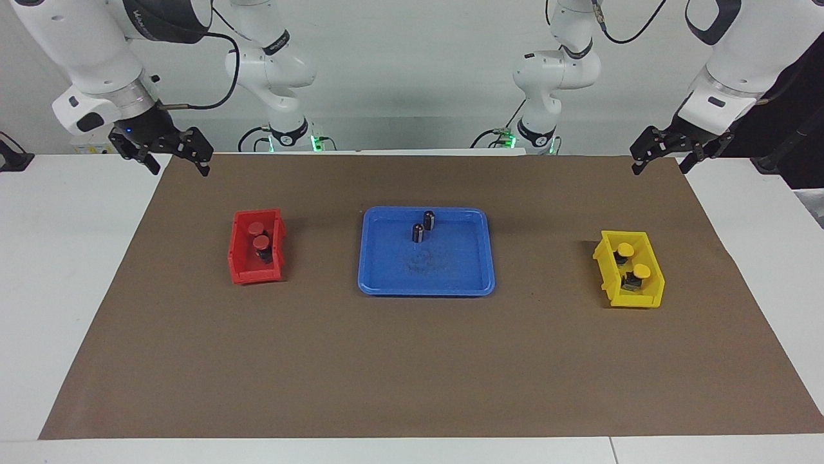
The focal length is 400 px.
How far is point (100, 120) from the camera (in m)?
0.546
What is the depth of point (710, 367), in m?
0.877
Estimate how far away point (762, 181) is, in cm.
122.7
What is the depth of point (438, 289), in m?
0.955
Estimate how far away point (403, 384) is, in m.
0.844
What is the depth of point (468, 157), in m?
1.243
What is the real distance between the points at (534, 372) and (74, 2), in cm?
95.8
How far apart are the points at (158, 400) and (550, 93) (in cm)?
125.2
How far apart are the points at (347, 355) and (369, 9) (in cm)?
126.4
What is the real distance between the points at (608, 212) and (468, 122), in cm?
98.7
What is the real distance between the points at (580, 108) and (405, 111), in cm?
83.7
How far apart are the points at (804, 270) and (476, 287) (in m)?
0.876
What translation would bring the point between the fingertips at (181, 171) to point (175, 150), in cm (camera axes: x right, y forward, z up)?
3.2, -7.1, 2.3
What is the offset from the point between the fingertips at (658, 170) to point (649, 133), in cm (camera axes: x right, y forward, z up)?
-6.8, -8.2, 5.0
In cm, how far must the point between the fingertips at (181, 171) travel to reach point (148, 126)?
14.7
